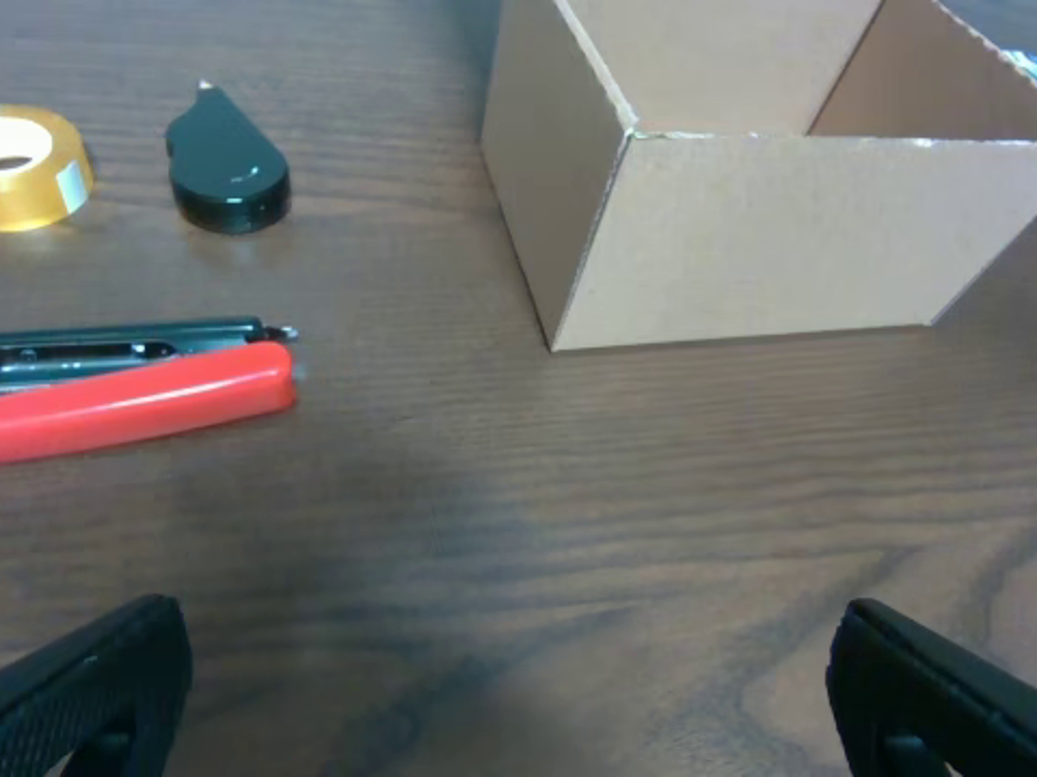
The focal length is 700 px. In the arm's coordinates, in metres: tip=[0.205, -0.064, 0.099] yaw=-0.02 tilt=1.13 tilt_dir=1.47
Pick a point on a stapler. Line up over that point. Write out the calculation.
Stapler: at (59, 391)
Where the gripper would land: below the picture
Gap right in the picture ≈ -0.117 m
Gap up in the picture ≈ 0.094 m
Picture right, in the arm's axes = (cos(yaw), sin(yaw)) = (cos(-0.02), sin(-0.02)) = (1.000, -0.020)
Picture up, in the arm's axes = (-sin(yaw), cos(yaw)) = (0.020, 1.000)
Move = gap right · picture right + gap up · picture up = -0.117 · (1.000, -0.020) + 0.094 · (0.020, 1.000) = (-0.115, 0.096) m
New position = tip + move = (0.205, -0.064) + (-0.115, 0.096) = (0.090, 0.032) m
Length of the move = √((-0.115)² + 0.096²) = 0.150 m
Lined up before moving (within 0.02 m)? 0.150 ≥ 0.02, so no
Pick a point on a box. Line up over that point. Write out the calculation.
Box: at (774, 160)
Where the gripper would land: below the picture
Gap right in the picture ≈ 0.086 m
Gap up in the picture ≈ 0.155 m
Picture right, in the arm's axes = (cos(yaw), sin(yaw)) = (cos(-0.02), sin(-0.02)) = (1.000, -0.020)
Picture up, in the arm's axes = (-sin(yaw), cos(yaw)) = (0.020, 1.000)
Move = gap right · picture right + gap up · picture up = 0.086 · (1.000, -0.020) + 0.155 · (0.020, 1.000) = (0.089, 0.153) m
New position = tip + move = (0.205, -0.064) + (0.089, 0.153) = (0.294, 0.089) m
Length of the move = √(0.089² + 0.153²) = 0.177 m
Lined up before moving (within 0.02 m)? 0.177 ≥ 0.02, so no
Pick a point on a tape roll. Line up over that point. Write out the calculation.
Tape roll: at (3, 165)
Where the gripper would land: below the picture
Gap right in the picture ≈ -0.180 m
Gap up in the picture ≈ 0.200 m
Picture right, in the arm's axes = (cos(yaw), sin(yaw)) = (cos(-0.02), sin(-0.02)) = (1.000, -0.020)
Picture up, in the arm's axes = (-sin(yaw), cos(yaw)) = (0.020, 1.000)
Move = gap right · picture right + gap up · picture up = -0.180 · (1.000, -0.020) + 0.200 · (0.020, 1.000) = (-0.176, 0.204) m
New position = tip + move = (0.205, -0.064) + (-0.176, 0.204) = (0.029, 0.140) m
Length of the move = √((-0.176)² + 0.204²) = 0.269 m
Lined up before moving (within 0.02 m)? 0.269 ≥ 0.02, so no
